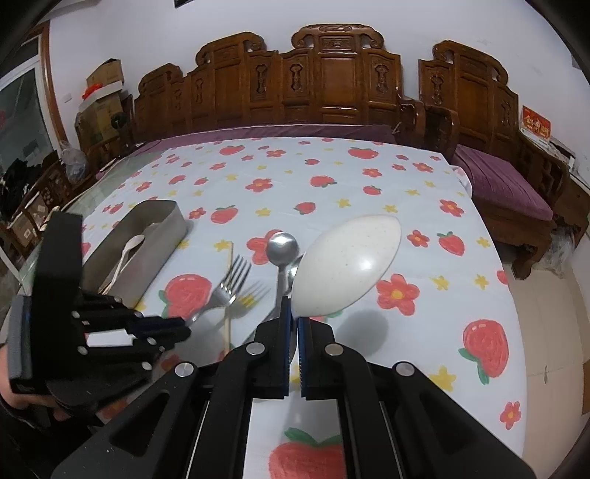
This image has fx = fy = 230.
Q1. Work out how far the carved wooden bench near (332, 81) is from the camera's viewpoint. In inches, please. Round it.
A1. 39 inches.

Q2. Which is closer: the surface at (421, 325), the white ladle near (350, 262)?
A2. The white ladle near (350, 262).

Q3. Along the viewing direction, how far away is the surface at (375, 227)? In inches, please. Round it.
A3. 4 inches.

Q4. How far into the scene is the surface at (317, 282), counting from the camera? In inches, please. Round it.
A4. 4 inches.

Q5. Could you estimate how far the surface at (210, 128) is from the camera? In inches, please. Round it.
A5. 53 inches.

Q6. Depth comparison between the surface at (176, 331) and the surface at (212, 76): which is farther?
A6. The surface at (212, 76).

